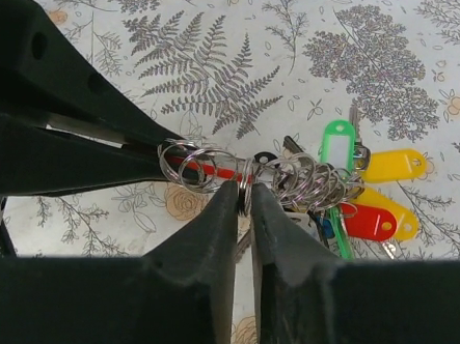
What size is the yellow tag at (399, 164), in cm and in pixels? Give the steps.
Physical span ≈ 4.1 cm
Endpoints: (367, 169), (425, 161)
Span in the image = √((425 − 367)² + (169 − 161)²) = 59 px
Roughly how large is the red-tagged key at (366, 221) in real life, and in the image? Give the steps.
Physical span ≈ 3.4 cm
Endpoints: (342, 218), (397, 227)
Span in the image = √((397 − 342)² + (227 − 218)²) = 56 px
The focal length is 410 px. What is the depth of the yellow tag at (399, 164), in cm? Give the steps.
Depth = focal length × physical span ÷ span in the image = 410 × 4.1 ÷ 59 = 28.5 cm
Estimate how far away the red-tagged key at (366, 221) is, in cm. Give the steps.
Depth = focal length × physical span ÷ span in the image = 410 × 3.4 ÷ 56 = 24.9 cm
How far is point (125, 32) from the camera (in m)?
0.348
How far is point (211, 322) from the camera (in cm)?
5.2
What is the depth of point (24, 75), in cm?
10.5
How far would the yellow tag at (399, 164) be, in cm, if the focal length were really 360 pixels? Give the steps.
Depth = focal length × physical span ÷ span in the image = 360 × 4.1 ÷ 59 = 25.0 cm
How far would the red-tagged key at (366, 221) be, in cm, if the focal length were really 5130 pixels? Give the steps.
Depth = focal length × physical span ÷ span in the image = 5130 × 3.4 ÷ 56 = 311.5 cm
